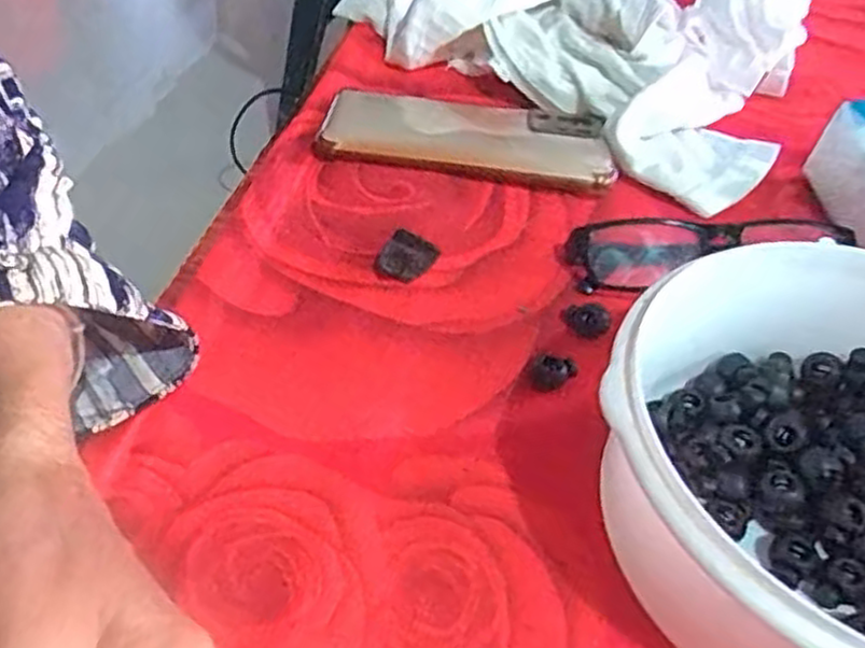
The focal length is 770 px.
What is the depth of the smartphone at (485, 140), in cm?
45.1
